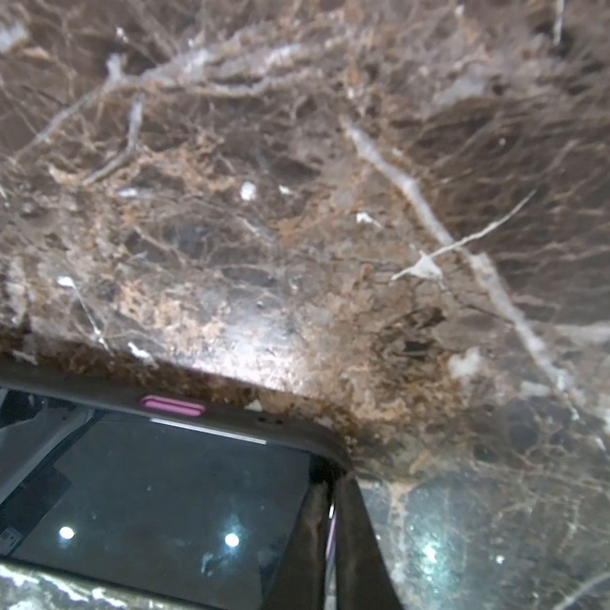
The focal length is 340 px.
Which way should the pink side button near x=173, y=405 slide to reach the nearer side edge of the photo, left or right?
left
For the slowest grab of the pink side button near x=173, y=405, should the gripper parked at the right or left edge of the picture be used?
right
